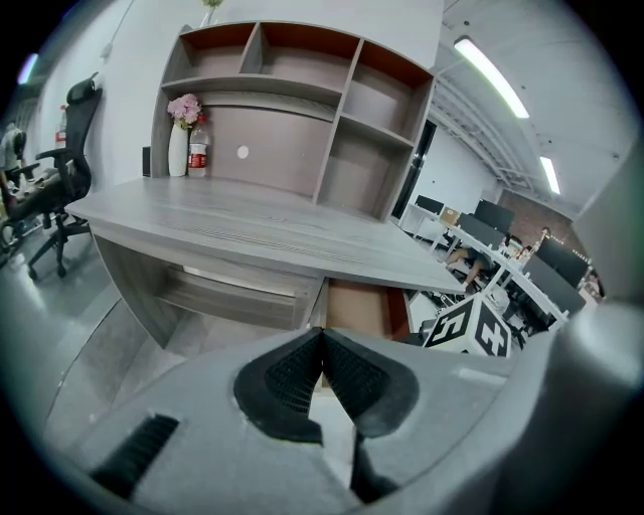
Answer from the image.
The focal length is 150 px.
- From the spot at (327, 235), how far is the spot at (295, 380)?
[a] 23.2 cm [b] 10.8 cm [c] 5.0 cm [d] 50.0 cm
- a
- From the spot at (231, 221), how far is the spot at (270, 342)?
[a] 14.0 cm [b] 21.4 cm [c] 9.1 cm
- b
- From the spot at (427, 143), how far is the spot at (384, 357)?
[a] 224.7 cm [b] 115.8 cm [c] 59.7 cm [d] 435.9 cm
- d
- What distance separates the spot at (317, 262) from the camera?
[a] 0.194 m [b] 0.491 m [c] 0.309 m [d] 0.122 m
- a
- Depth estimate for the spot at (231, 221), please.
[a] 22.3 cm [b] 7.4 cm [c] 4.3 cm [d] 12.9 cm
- a
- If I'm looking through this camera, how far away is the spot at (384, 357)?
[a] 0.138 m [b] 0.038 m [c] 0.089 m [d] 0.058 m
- d
